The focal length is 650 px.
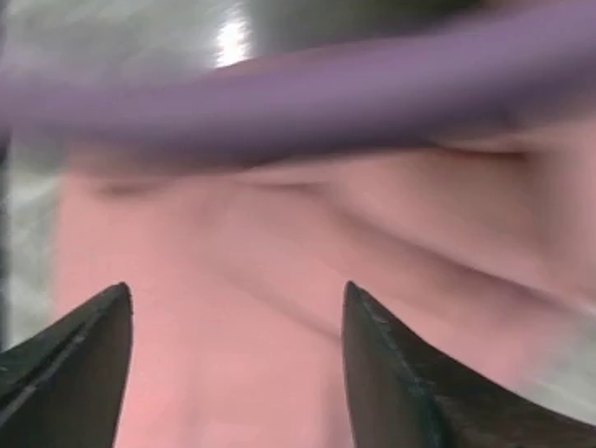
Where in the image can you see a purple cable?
[376,78]

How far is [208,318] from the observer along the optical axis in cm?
27.8

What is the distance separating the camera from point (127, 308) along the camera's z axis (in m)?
0.145

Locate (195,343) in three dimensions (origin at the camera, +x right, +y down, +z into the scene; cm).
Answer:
(-4.5, 5.2, 27.9)

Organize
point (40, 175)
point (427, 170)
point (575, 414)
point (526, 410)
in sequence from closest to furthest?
point (526, 410)
point (427, 170)
point (575, 414)
point (40, 175)

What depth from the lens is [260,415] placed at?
272 millimetres

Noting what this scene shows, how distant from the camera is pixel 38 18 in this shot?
0.984ft

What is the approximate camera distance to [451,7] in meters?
0.266

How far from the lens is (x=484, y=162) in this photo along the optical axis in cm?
22.2

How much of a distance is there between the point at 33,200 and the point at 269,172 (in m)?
0.114

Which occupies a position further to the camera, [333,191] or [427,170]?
[333,191]

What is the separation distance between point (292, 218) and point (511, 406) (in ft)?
0.640

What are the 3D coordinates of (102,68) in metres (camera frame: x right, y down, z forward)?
(-0.090, -0.072, 0.293)

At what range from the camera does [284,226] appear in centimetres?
27.4

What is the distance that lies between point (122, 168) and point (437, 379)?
0.225 meters

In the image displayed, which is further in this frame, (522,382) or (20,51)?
(20,51)

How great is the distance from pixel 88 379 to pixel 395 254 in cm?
17.4

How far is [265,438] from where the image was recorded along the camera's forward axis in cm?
27.2
